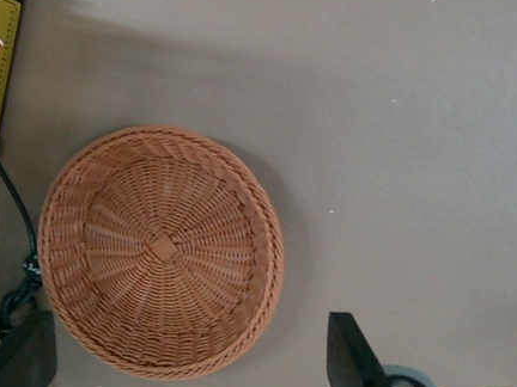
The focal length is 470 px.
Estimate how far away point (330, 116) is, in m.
0.525
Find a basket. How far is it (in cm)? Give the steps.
Location: (163, 253)
Endpoints: (160, 127), (160, 378)
Size in pixels = 378 - 127 = 251 px
Real size: about 28.8 cm
Depth = focal length * real size / size in pixels = 470 * 28.8 / 251 = 53.9 cm
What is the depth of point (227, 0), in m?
0.538
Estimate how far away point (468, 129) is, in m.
0.497
